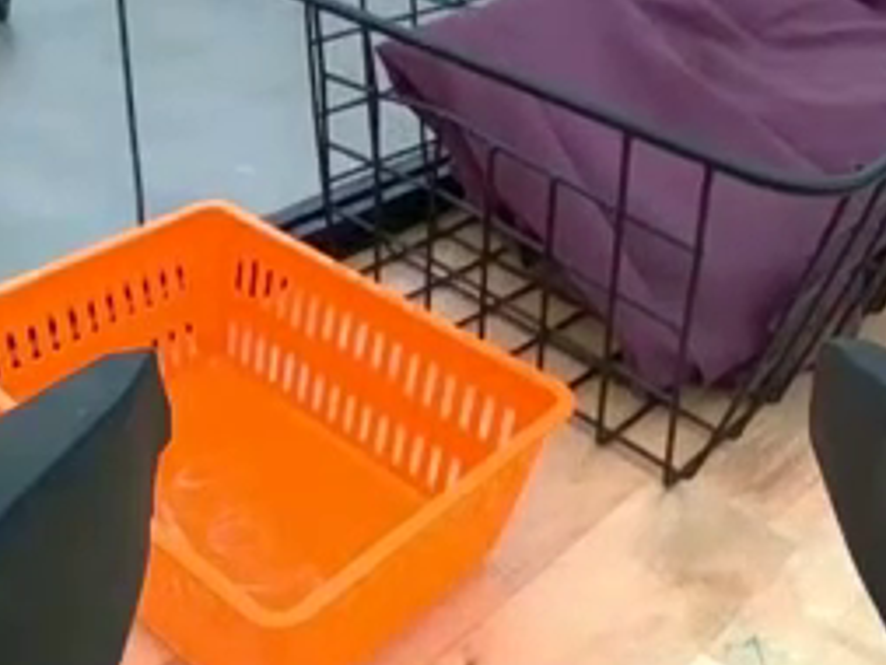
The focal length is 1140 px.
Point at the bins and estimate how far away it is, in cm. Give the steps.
Pixel: (271, 446)
Edge pixels: (123, 237), (439, 607)
Apparent size = √((439 − 123)² + (607 − 237)²) = 487 px
Physical size ≈ 14.8 cm
Distance from the camera = focal length × physical size / apparent size = 1140 × 14.8 / 487 = 34.6 cm
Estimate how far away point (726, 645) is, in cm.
29.9
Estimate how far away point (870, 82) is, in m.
0.433
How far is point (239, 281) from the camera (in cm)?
37.4
